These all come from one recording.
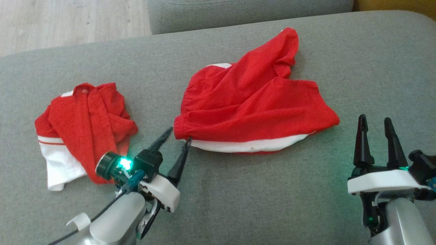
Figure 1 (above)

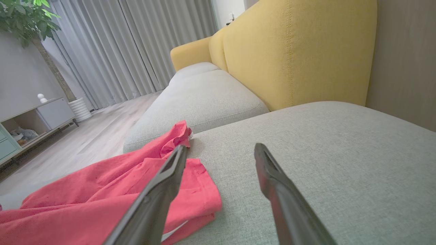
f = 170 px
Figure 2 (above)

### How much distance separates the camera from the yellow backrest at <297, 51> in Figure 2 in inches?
18.7 in

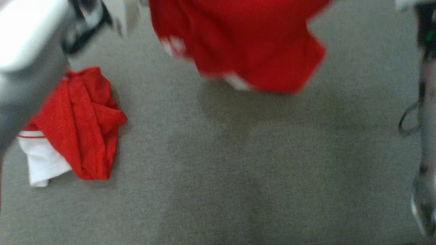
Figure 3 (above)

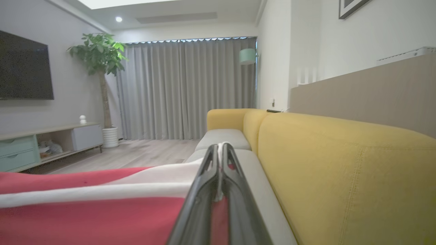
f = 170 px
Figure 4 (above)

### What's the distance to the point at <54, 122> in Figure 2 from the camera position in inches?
84.3 in

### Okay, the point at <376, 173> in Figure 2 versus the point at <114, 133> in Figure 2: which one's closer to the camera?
the point at <376, 173> in Figure 2

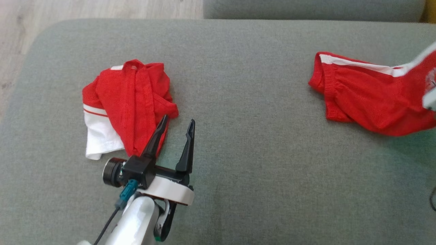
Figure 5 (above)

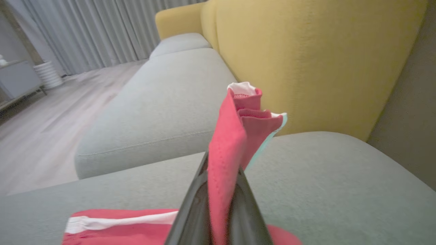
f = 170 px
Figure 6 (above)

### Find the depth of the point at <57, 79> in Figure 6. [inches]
95.7 in

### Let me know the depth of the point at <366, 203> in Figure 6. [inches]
8.0 in

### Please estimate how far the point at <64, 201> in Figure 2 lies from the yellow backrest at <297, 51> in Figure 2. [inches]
23.8 in

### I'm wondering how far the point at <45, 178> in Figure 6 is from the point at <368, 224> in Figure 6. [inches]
52.9 in

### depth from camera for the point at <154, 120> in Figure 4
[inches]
141.6 in

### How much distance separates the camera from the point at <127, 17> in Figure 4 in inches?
116.3 in

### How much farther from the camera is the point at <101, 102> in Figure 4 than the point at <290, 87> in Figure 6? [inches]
104.2 in

